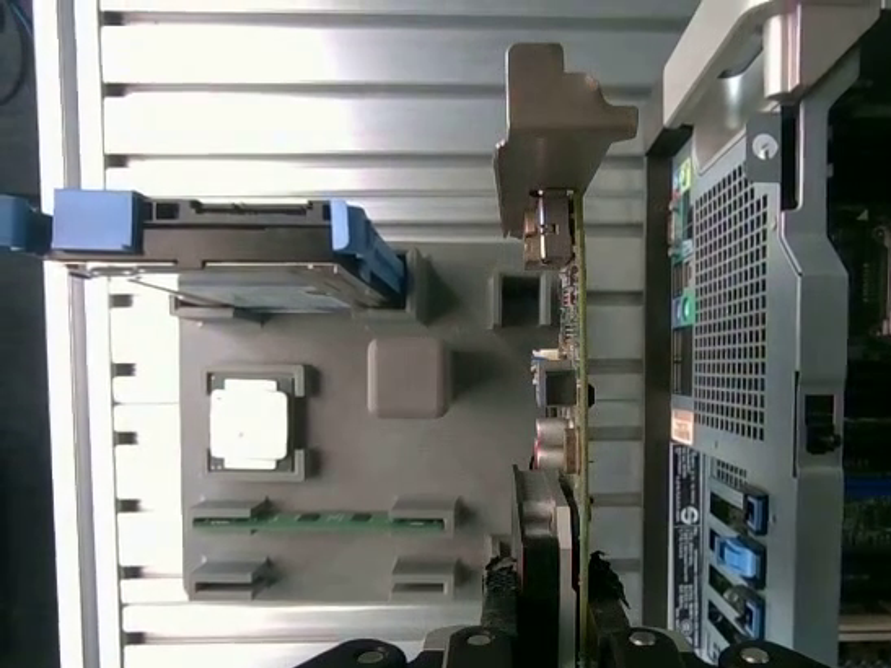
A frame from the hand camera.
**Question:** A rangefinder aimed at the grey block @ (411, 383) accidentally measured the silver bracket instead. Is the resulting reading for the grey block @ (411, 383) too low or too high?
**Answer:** Too low.

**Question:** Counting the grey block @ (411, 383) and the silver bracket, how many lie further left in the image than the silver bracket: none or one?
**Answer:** One.

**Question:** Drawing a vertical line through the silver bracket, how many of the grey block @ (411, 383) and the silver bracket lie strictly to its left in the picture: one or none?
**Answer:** One.

